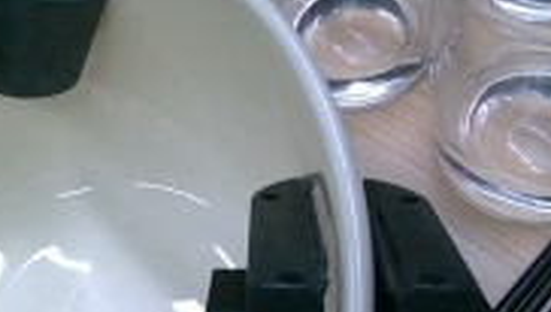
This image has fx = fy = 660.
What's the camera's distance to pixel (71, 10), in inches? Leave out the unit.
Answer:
4
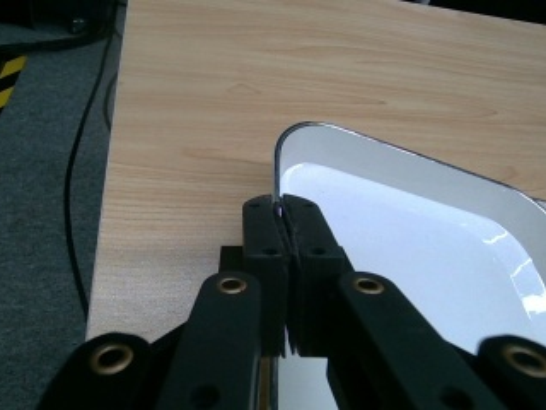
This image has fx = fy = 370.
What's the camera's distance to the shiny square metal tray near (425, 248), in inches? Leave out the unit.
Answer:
8
